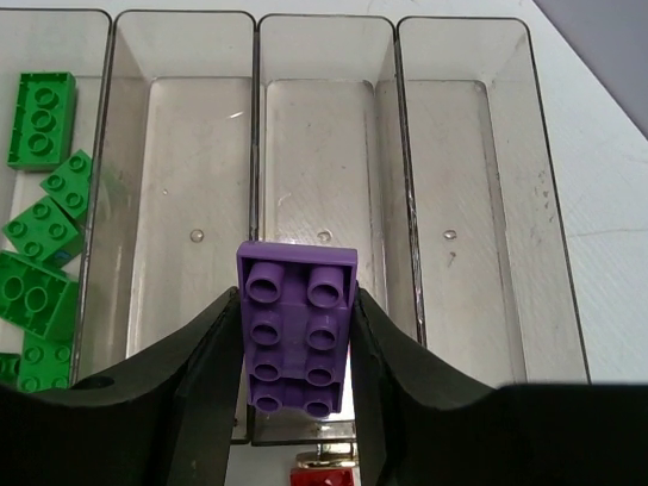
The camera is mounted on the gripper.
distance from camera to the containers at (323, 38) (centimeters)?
Approximately 28.1cm.
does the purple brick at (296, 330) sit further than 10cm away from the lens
Yes.
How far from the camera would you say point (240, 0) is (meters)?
Approximately 0.337m.
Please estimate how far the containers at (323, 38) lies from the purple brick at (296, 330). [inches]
Approximately 8.2in.
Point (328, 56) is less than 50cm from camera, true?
Yes.
